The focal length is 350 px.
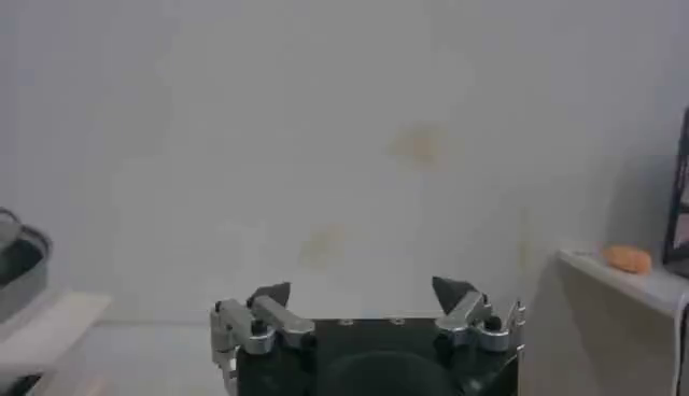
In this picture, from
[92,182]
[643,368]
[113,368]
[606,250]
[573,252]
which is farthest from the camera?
[643,368]

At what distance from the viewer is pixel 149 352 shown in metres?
0.487

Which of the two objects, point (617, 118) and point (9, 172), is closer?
point (9, 172)

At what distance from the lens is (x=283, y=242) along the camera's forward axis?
1.856ft

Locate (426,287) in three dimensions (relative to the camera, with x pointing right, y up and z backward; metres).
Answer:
(0.140, -0.148, -0.616)

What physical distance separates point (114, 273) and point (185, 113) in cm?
27.0

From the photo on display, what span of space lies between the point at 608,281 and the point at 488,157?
10.29 inches

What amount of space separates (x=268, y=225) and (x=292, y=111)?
18.1cm

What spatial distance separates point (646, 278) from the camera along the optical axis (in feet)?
1.714

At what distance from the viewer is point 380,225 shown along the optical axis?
0.583 meters

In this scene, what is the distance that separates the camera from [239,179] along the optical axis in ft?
1.765

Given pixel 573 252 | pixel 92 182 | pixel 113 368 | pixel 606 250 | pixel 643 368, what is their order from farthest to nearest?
1. pixel 643 368
2. pixel 573 252
3. pixel 606 250
4. pixel 92 182
5. pixel 113 368

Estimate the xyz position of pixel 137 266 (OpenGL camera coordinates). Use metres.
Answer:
(-0.324, -0.098, -0.538)

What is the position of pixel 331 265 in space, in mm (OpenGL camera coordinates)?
(-27, -103, -584)

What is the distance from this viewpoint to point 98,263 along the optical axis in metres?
0.529

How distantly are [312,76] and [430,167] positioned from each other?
234 mm

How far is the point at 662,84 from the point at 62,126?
3.166 ft

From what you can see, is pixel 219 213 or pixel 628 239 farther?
pixel 628 239

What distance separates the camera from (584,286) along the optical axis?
2.169ft

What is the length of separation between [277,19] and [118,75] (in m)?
0.237

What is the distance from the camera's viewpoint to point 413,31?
532mm

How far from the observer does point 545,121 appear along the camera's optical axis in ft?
1.931
